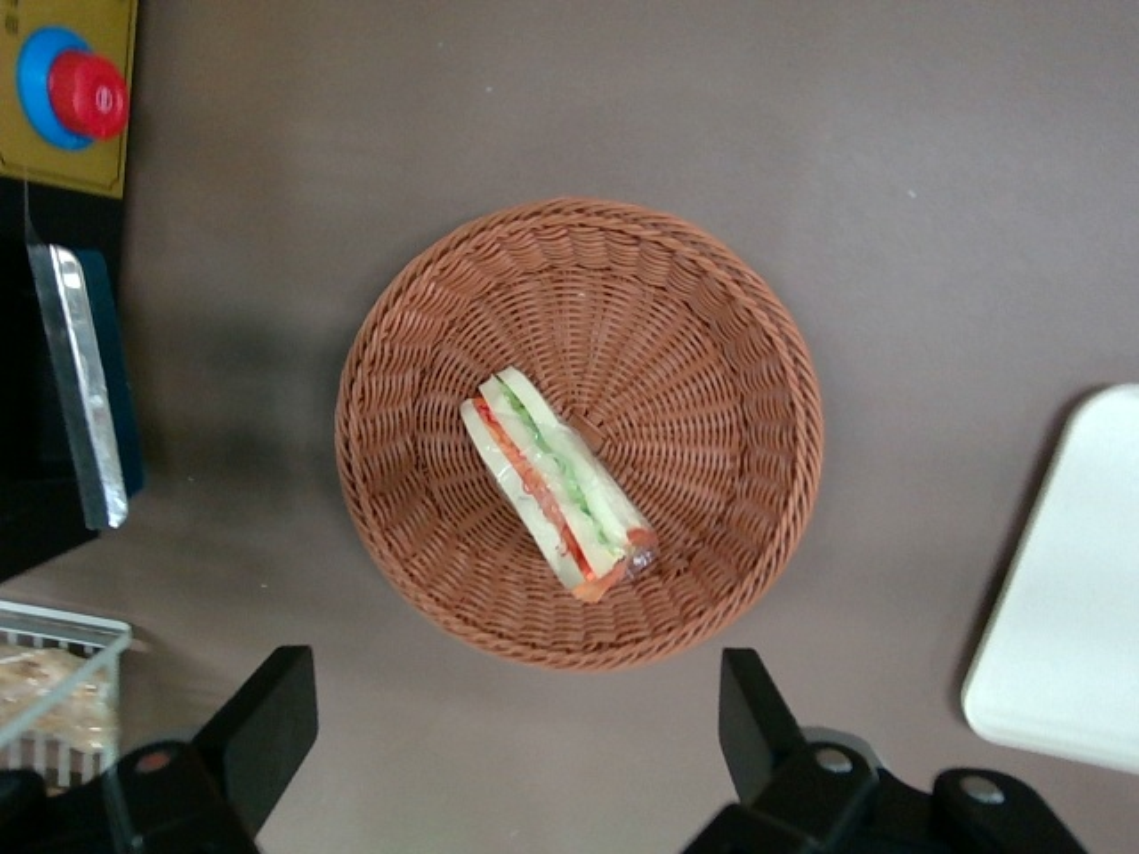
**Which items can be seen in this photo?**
Round wicker basket, wrapped sandwich, red button, white board, wire basket, black gripper

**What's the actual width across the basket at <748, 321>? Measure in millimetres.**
About 290 millimeters.

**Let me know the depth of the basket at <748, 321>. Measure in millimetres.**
About 396 millimeters.

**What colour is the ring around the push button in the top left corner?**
The ring around the button is blue.

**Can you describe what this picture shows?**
Seen from above, a wrapped sandwich lies in a round brown woven basket on a grey surface, with black gripper jaws at the bottom edge and other objects around the sides.

